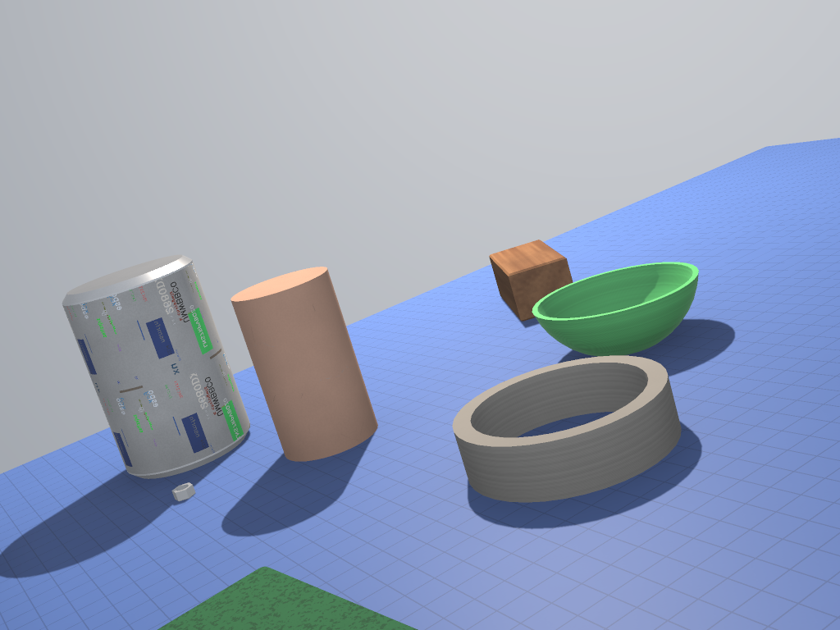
Does the block at [529, 275] sit beyond the 100 cm mark from the camera? Format: JSON
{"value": false}
How far into the scene is the bowl at [616, 295], counting from the camera? I need it in centimetres. Format: JSON
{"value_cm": 57.4}
please estimate depth for the nut at [184, 491]
I need it in centimetres. Format: JSON
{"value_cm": 50.9}
Find the depth of the cylinder at [305, 364]. I need it in centimetres. Format: JSON
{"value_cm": 49.8}
Need depth of the spot at [321, 439] from the camera. I need it in centimetres. Format: JSON
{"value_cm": 50.6}
Kindly provide the distance between the cylinder at [305, 364] and the bowl at [616, 295]. I need it in centimetres. Format: JSON
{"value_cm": 18.8}
